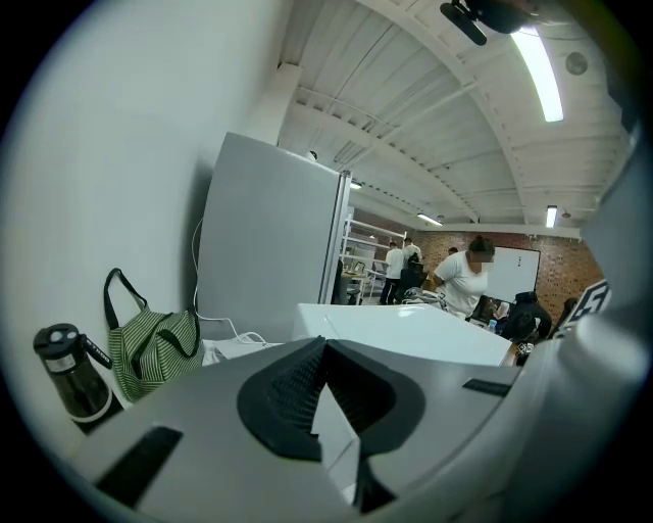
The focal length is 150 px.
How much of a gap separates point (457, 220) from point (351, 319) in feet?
20.59

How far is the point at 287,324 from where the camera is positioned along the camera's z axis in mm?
734

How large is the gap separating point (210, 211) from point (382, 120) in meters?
2.67

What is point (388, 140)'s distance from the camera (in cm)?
226.6

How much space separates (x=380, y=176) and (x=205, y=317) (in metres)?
4.37

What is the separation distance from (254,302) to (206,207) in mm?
445

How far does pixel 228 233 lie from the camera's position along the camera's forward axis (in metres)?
0.55

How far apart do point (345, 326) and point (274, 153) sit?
0.71 m

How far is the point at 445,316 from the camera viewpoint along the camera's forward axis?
40.6 centimetres

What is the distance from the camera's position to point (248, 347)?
0.46 metres

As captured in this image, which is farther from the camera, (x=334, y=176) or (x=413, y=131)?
(x=413, y=131)

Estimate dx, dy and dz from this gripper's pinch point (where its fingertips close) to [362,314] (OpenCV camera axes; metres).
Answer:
(0.075, 0.081, 0.245)

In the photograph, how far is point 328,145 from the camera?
2.77 meters

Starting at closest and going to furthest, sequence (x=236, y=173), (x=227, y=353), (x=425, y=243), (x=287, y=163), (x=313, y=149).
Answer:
(x=227, y=353) → (x=236, y=173) → (x=287, y=163) → (x=313, y=149) → (x=425, y=243)

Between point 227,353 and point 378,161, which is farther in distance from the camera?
point 378,161

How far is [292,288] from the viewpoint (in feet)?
2.37

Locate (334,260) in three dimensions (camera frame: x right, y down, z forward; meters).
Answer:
(0.029, 0.013, 0.787)

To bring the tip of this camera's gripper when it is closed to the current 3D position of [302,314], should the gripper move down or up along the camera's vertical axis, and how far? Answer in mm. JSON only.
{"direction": "down", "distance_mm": 65}

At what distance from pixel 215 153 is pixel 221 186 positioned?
1.346ft

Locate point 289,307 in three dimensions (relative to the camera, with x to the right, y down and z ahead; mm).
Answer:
(-194, 246, 728)

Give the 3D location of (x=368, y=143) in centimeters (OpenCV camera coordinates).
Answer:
(71.5, -204.2, 231.9)

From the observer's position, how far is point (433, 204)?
4486 millimetres

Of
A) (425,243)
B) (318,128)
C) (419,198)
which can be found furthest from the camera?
(425,243)

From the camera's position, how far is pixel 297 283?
2.395 feet

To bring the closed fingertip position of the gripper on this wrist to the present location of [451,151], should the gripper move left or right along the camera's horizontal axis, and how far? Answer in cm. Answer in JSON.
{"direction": "right", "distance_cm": 217.4}

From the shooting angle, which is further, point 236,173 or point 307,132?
point 307,132

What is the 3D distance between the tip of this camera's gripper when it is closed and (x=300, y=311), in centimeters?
23.5
